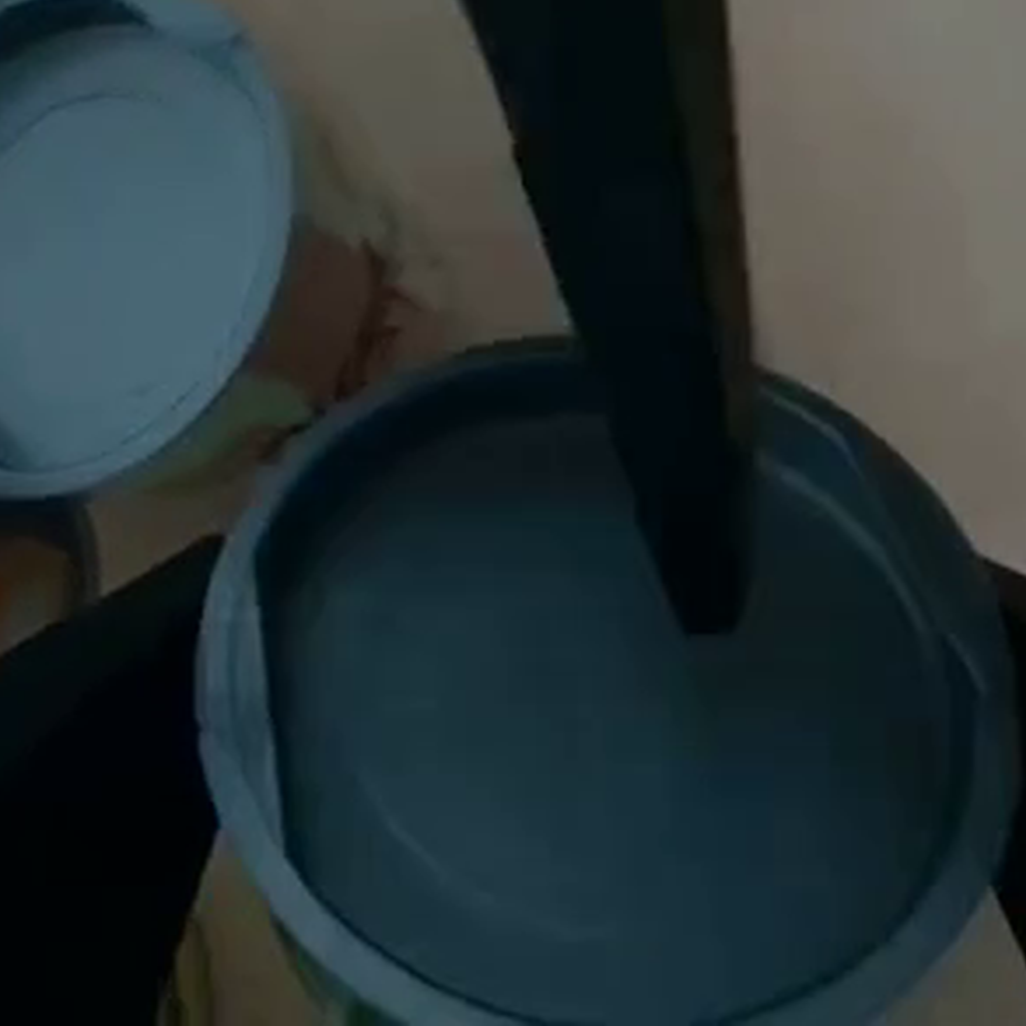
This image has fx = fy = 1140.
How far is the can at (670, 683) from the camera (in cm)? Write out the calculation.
Real size ~ 6.2 cm
Edge pixels: (201, 680), (1009, 686)
Size in pixels = sqrt((1009 - 201)**2 + (686 - 680)**2) = 808 px
Distance from the camera = focal length * real size / size in pixels = 1140 * 6.2 / 808 = 8.7 cm
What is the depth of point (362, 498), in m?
0.100
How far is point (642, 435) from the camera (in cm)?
7.6
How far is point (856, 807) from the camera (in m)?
0.088
